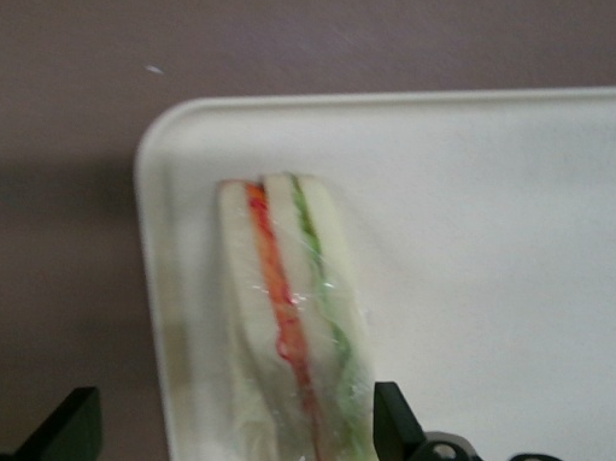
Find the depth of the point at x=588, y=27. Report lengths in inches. 8.9 in
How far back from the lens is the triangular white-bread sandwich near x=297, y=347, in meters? 0.172 m
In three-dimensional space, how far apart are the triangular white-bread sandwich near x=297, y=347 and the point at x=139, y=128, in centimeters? 12.4 cm
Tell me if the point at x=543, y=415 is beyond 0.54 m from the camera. nope
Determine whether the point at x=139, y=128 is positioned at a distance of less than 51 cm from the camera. yep
